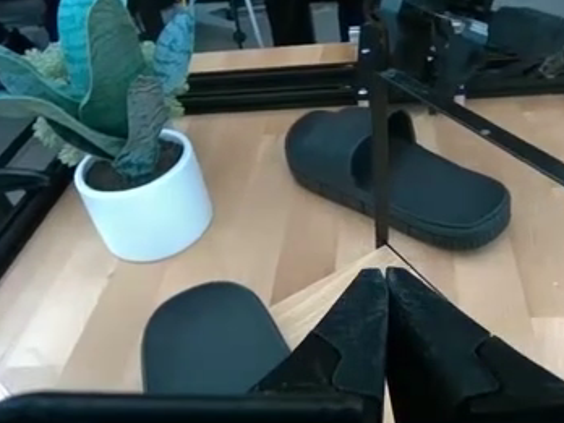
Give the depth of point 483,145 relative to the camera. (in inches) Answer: Close to 20.2 in.
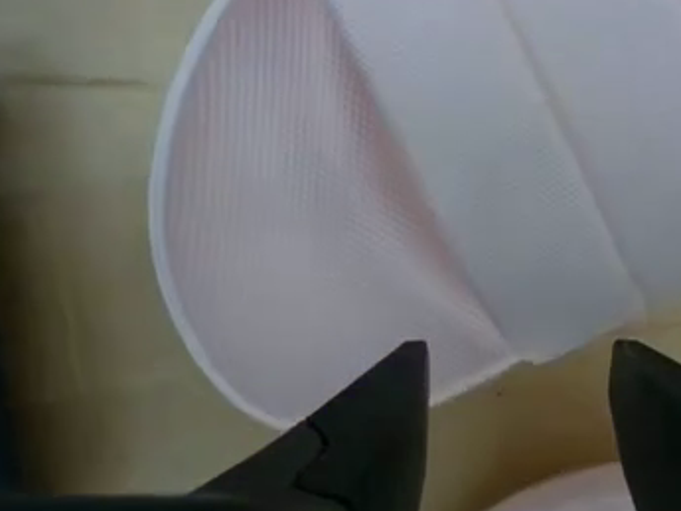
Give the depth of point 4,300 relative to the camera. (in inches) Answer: Close to 6.3 in.
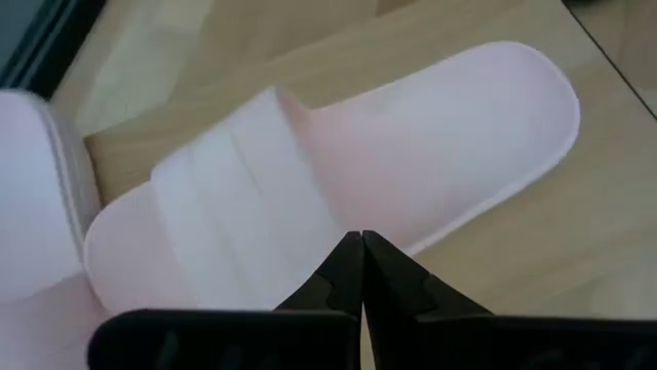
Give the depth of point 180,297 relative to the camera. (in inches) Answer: Close to 6.9 in.
